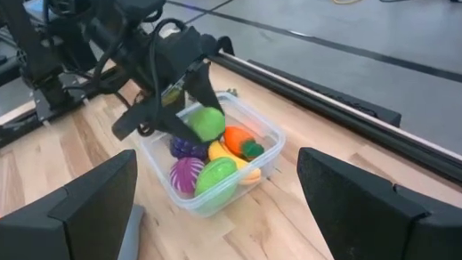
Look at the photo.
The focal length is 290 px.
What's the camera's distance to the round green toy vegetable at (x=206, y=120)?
14.9 inches.

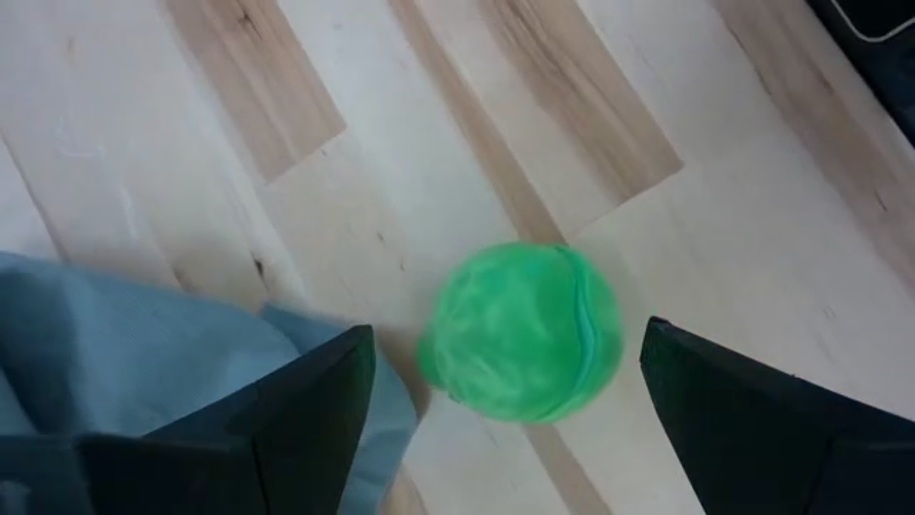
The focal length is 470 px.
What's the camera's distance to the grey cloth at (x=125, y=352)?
5.3 inches.

